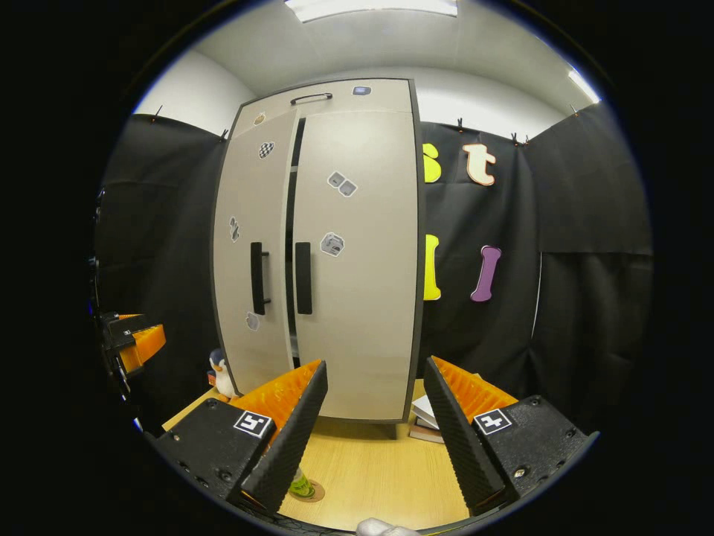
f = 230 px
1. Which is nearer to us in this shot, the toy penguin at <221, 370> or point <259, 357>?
point <259, 357>
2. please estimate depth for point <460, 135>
35.6 inches
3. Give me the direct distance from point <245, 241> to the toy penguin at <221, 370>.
24.1 inches
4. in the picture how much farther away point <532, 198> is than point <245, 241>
18.1 inches
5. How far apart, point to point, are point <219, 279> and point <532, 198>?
57.7 inches
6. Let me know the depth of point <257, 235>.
16.8 inches
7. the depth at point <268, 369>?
17.6 inches
